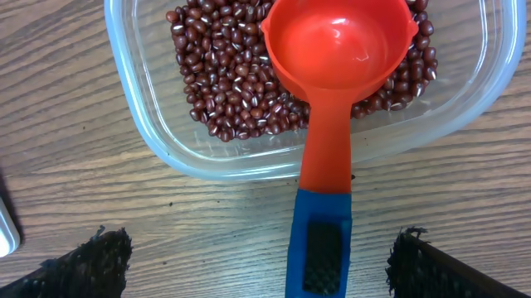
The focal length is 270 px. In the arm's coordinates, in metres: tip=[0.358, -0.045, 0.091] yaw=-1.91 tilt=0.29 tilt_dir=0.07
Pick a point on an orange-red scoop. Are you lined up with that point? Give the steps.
Orange-red scoop: pixel (337, 41)
Spot straight below the gripper: (280, 175)
Error right in the image ≈ 0.030 m
Error up in the image ≈ 0.081 m
Image right, in the arm's axes = (cos(yaw), sin(yaw)) = (cos(-1.91), sin(-1.91)) = (-0.333, -0.943)
Image up, in the arm's axes = (-sin(yaw), cos(yaw)) = (0.943, -0.333)
Move = error right × image right + error up × image up = 0.030 × (-0.333, -0.943) + 0.081 × (0.943, -0.333) = (0.066, -0.055) m
New position = tip + move = (0.358, -0.045) + (0.066, -0.055) = (0.424, -0.100) m
Distance to move = √(0.066² + (-0.055)²) = 0.086 m
Lined up (within 0.02 m)? 0.086 ≥ 0.02, so no
